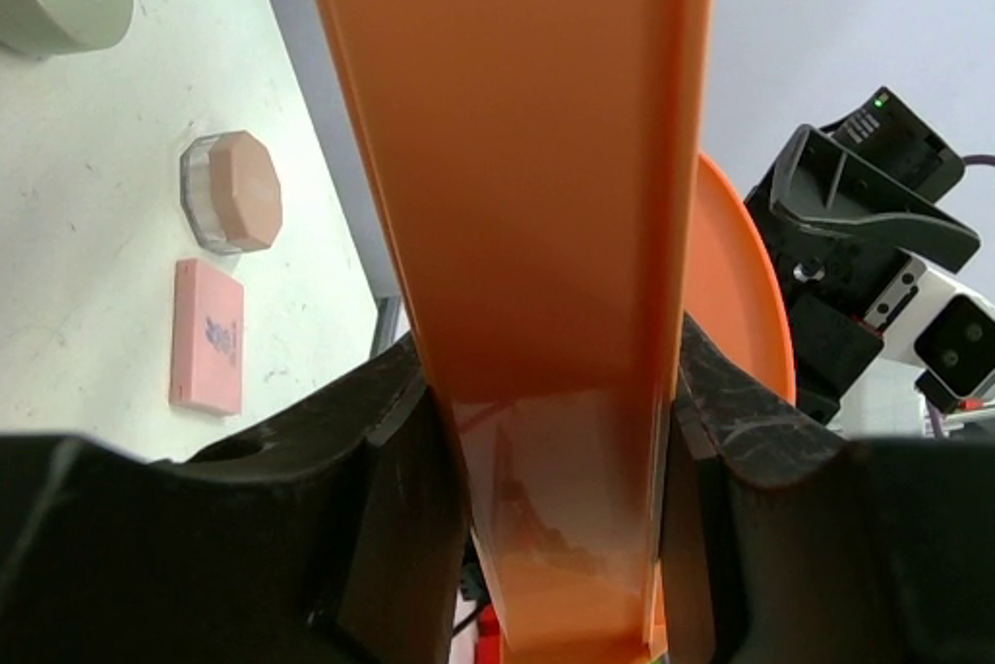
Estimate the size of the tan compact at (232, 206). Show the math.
Physical size ≈ 6.6 cm
Edge pixels: (221, 133), (240, 252)
Apparent size = √((240 − 221)² + (252 − 133)²) = 121 px
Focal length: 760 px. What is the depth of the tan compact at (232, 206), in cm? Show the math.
Depth = focal length × physical size / apparent size = 760 × 6.6 / 121 = 41.5 cm
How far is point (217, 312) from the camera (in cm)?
39.8
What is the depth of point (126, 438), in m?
0.32
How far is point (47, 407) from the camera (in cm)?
27.8
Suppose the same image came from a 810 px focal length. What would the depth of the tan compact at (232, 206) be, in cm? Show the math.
Depth = focal length × physical size / apparent size = 810 × 6.6 / 121 = 44.2 cm
